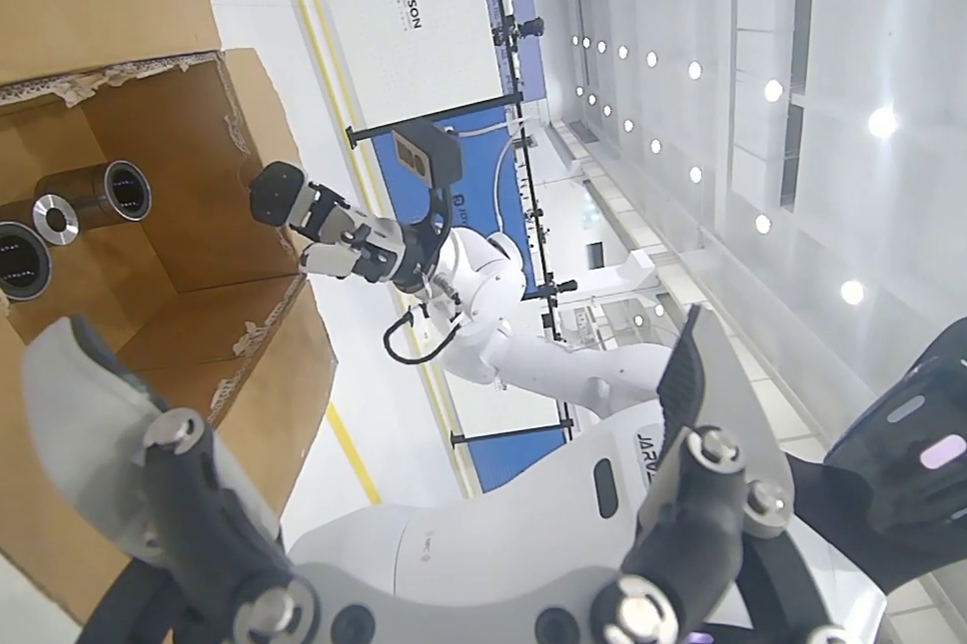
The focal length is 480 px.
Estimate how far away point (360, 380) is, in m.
2.789
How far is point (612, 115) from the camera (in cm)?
801.6
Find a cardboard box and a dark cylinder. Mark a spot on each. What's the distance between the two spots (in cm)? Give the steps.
Cardboard box: at (31, 26), depth ≈ 21.7 cm
Dark cylinder: at (107, 195), depth ≈ 37.0 cm
Offset in the image plane ≈ 8.8 cm
Depth offset = 37.0 − 21.7 = 15.3 cm
Straight-line distance = √(offset in the image plane² + depth offset²) = √(8.8² + 15.3²) = 17.7 cm
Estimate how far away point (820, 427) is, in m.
5.365
